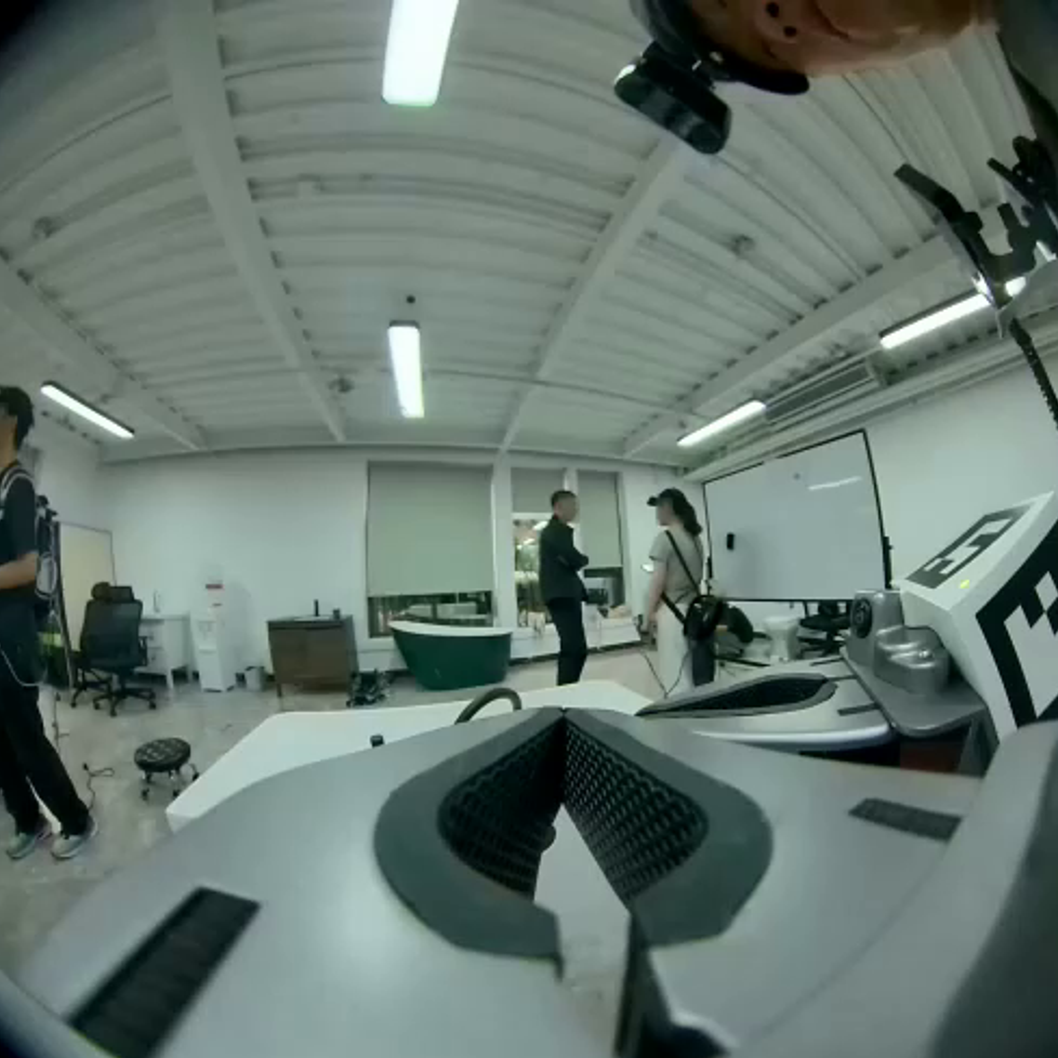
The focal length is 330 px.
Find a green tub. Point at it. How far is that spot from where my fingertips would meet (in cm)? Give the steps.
Where the fingertips would meet: pixel (578, 700), depth: about 11.0 cm
Green tub: pixel (448, 645), depth: about 293.8 cm
Forward = object depth - fingertip depth = 293.8 - 11.0 = 282.8 cm
Right of the fingertips: about -102.1 cm
Down from the fingertips: about 84.7 cm
Distance = sqrt(forward^2 + right^2 + down^2) = sqrt(282.8^2 + (-102.1)^2 + 84.7^2) = 312.4 cm
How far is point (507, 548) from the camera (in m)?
3.996
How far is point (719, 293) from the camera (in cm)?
174.2
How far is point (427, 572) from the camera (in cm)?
373.4
